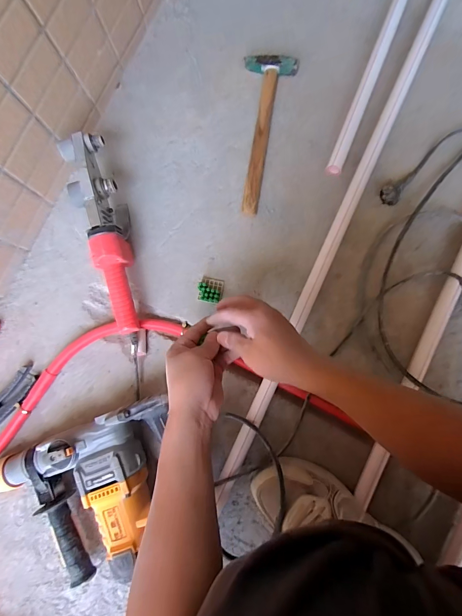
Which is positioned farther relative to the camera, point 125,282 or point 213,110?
point 213,110

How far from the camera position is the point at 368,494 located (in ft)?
1.64

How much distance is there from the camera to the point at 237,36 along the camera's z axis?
0.64 m

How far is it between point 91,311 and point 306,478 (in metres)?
0.46

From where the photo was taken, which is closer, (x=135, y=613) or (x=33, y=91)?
(x=135, y=613)

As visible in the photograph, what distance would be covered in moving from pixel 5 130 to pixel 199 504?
22.27 inches

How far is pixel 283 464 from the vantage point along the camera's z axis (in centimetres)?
49.9

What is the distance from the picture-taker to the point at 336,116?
1.929 feet

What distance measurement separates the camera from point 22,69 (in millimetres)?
456

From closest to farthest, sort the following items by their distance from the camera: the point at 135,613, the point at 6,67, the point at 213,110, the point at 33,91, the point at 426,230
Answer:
the point at 135,613 → the point at 6,67 → the point at 33,91 → the point at 426,230 → the point at 213,110

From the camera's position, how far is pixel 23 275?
2.018 feet

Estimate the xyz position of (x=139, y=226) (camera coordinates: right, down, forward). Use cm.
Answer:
(-16.9, -15.0, 59.5)

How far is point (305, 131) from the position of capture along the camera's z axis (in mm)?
596

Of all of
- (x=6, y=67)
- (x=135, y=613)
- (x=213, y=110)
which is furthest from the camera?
(x=213, y=110)

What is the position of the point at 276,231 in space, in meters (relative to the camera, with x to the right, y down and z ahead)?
(0.082, -0.138, 0.586)

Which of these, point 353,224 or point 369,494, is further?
point 353,224

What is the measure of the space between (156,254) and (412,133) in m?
0.52

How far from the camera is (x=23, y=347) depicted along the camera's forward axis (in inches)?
23.74

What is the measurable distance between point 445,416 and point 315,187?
419 millimetres

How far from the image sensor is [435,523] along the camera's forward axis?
0.51m

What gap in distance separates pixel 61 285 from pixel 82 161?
224 mm

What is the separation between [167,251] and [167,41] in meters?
0.42

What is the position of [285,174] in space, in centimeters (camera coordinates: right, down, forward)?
(10.1, -24.5, 59.3)
